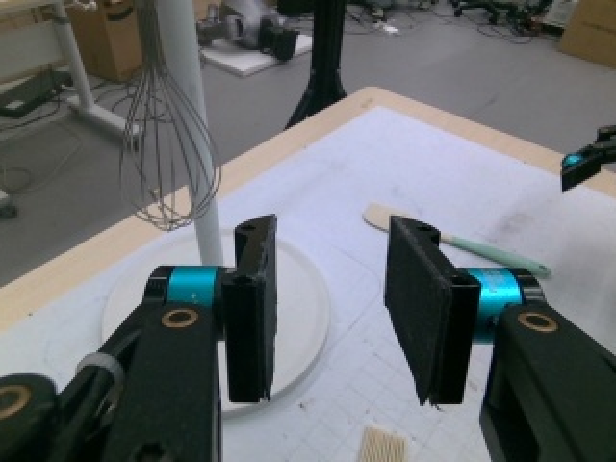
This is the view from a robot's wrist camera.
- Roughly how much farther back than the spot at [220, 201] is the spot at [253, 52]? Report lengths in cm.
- In this image, the spot at [253, 52] is behind the spot at [220, 201] by roughly 194.9 cm.
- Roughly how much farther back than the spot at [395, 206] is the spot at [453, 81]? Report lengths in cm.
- In this image, the spot at [453, 81] is behind the spot at [395, 206] by roughly 185.7 cm.
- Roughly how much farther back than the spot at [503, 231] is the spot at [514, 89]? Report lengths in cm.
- In this image, the spot at [514, 89] is behind the spot at [503, 231] by roughly 184.2 cm.
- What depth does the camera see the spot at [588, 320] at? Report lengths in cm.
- The range from the camera to the spot at [588, 320] is 41.4 cm.
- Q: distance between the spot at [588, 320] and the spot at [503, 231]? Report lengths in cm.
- Measured point to point, the spot at [588, 320] and the spot at [503, 231] are 13.0 cm apart.
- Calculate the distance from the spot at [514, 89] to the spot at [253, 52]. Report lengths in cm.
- Between the spot at [514, 89] and the spot at [253, 52], the distance is 150.1 cm.
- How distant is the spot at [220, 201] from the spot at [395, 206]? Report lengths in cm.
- The distance from the spot at [395, 206] to the spot at [220, 201] is 21.7 cm.
